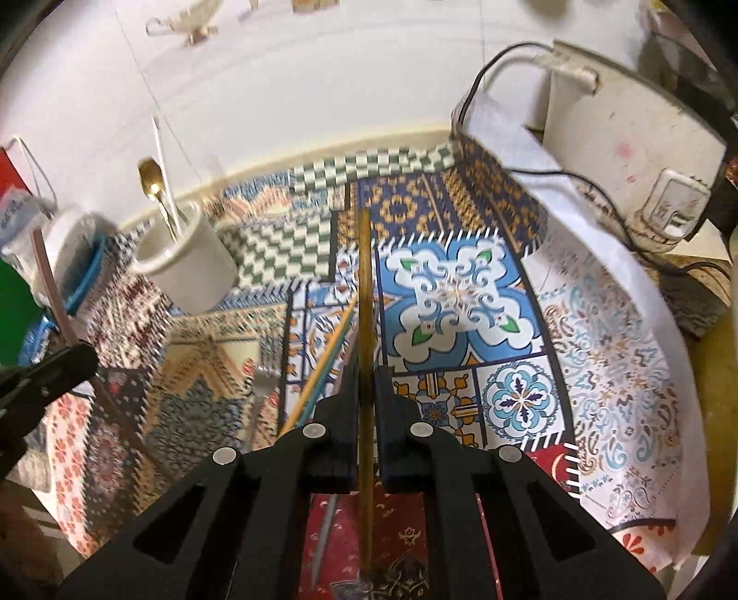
the surface at (269, 332) range from camera: 25.0 cm
foreground pick, the surface at (305, 500) vs the surface at (554, 191): The surface at (305, 500)
the surface at (136, 291) camera range: 33.1 cm
real distance the surface at (359, 89) to the surface at (269, 332): 31.3 cm
range the surface at (300, 104) to the surface at (136, 291): 35.4 cm
estimated depth of the surface at (479, 137): 27.3 cm
the surface at (359, 89) camera range: 28.9 cm
measured depth of the surface at (300, 104): 29.9 cm
